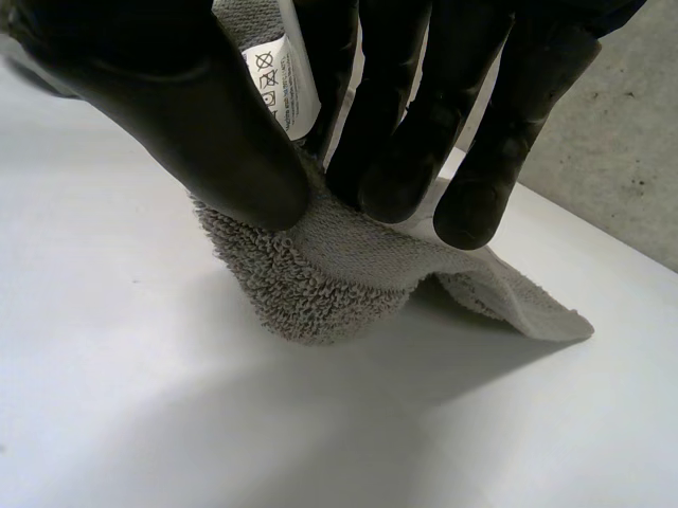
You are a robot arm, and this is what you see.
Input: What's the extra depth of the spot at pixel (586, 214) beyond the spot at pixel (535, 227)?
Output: The spot at pixel (586, 214) is 0.081 metres farther back.
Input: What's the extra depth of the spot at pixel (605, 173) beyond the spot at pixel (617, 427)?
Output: The spot at pixel (605, 173) is 0.310 metres farther back.
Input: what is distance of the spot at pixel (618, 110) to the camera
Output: Around 0.553 metres.
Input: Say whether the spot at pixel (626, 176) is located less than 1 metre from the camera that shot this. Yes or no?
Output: yes
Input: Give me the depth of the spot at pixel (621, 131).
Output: 0.554 metres, roughly.
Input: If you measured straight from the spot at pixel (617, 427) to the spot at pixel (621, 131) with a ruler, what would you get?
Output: Somewhere around 0.447 metres.
